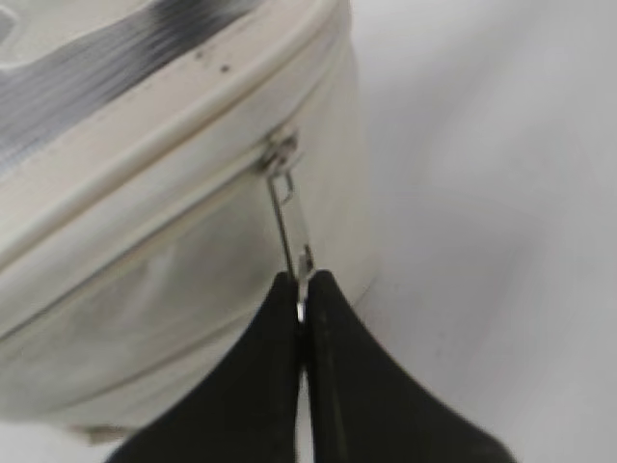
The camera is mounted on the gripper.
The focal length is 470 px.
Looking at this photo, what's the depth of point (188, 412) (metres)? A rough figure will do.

The camera is 0.07 m from point (188, 412).

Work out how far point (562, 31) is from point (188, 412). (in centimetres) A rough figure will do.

Somewhere around 28 cm.

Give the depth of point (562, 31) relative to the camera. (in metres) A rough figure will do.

It's about 0.26 m away.

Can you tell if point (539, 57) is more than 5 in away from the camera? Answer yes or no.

Yes.

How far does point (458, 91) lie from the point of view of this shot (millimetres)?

The camera is 260 mm from point (458, 91).

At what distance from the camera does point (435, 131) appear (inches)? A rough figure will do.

Maybe 10 in.

